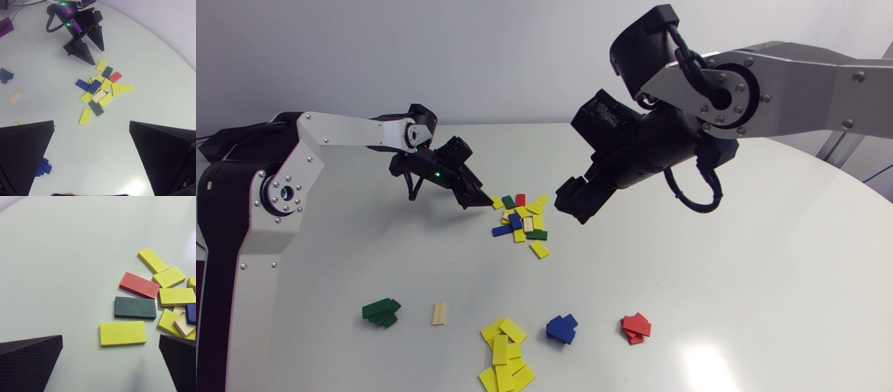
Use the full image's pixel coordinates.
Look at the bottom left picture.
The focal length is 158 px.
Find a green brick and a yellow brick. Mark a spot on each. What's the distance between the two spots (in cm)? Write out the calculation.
Green brick: at (135, 307), depth ≈ 15.4 cm
Yellow brick: at (123, 332), depth ≈ 14.0 cm
Difference across the image ≈ 2.6 cm
Depth difference = 15.4 − 14.0 = 1.4 cm
Distance = √(difference across the image² + depth difference²) = √(2.6² + 1.4²) = 3.0 cm
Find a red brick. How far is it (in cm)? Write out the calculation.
Position in the image: (139, 285)
Edges: (121, 279), (158, 293)
Size in the image = √((158 − 121)² + (293 − 279)²) = 40 px
Real size ≈ 4.3 cm
Depth = focal length × real size / size in the image = 158 × 4.3 / 40 = 17.0 cm
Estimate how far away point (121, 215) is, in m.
0.259
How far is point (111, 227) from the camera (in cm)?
23.3
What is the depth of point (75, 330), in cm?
14.3
